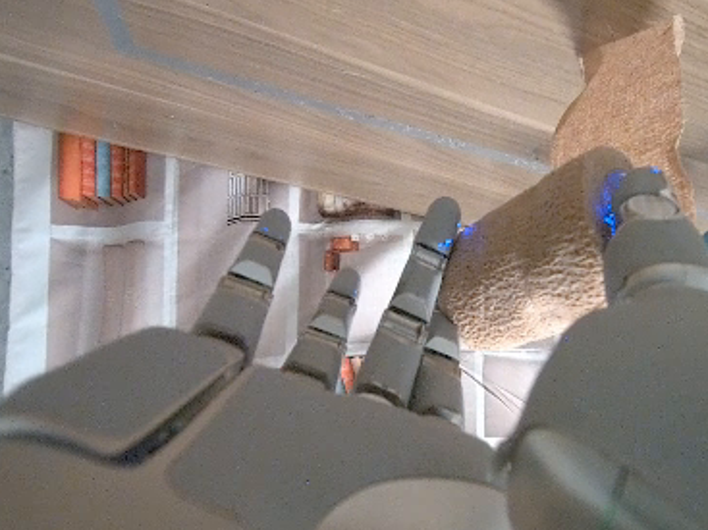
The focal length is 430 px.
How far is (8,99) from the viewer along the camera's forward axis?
57.3cm

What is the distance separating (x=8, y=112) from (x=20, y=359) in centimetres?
29.2

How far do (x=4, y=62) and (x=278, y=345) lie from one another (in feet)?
1.38

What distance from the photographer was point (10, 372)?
63.1 centimetres

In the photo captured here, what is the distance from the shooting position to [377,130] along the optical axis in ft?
1.62

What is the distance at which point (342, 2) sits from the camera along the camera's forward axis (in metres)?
0.33

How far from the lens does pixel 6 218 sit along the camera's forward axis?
65.5 cm

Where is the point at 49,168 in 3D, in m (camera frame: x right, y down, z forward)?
(-0.409, -0.118, 0.660)

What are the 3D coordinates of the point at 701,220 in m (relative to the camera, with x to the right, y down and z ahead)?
(0.518, -0.062, 0.580)

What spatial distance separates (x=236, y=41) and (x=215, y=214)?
0.33 meters

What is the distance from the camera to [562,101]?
381 millimetres

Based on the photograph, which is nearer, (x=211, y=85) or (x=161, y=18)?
(x=161, y=18)

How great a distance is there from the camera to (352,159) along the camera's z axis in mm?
579

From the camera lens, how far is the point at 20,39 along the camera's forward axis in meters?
0.45

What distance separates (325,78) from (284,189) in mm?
309

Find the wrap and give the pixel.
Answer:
(548, 265)

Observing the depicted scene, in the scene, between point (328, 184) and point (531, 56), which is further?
point (328, 184)

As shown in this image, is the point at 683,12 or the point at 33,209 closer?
the point at 683,12
